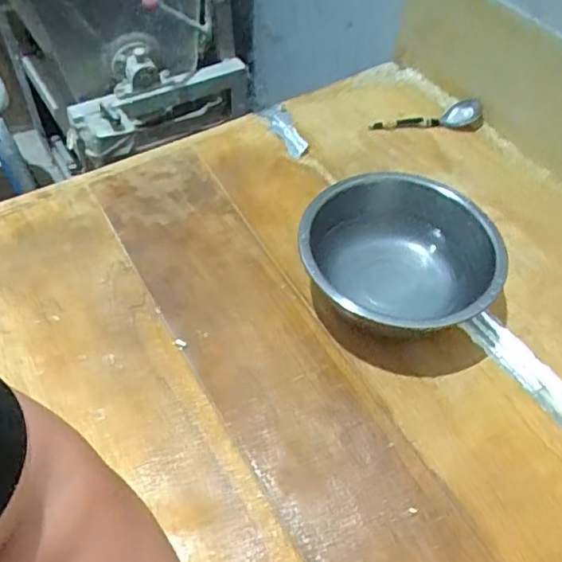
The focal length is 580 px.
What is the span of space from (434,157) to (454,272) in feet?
0.82

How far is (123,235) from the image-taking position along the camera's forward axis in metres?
0.70

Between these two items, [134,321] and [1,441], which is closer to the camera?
[1,441]

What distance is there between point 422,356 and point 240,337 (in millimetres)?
193

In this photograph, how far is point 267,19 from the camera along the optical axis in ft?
3.72

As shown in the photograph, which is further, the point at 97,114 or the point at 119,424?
the point at 97,114

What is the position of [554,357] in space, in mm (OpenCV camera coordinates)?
(296, 83, 631)

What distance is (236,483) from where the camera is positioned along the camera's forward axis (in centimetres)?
53.2

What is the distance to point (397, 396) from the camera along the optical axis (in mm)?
585

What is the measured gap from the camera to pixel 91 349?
1.998ft

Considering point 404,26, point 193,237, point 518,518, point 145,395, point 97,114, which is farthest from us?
point 97,114

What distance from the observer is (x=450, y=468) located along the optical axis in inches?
21.30

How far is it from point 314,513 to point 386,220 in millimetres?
315

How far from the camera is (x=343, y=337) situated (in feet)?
2.05

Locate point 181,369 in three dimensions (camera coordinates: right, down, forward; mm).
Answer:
(-102, 92, 602)

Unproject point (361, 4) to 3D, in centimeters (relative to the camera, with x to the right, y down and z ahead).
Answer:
(15.2, -52.1, 109.8)

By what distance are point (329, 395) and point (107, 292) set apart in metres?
0.27

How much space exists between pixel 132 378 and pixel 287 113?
0.43 metres

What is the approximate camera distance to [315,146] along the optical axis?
797 millimetres

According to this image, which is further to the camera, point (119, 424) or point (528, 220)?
point (528, 220)

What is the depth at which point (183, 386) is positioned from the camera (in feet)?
1.94

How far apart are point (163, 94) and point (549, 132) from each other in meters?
0.78

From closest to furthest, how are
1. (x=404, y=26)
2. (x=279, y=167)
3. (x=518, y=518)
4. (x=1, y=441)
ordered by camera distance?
(x=1, y=441)
(x=518, y=518)
(x=279, y=167)
(x=404, y=26)
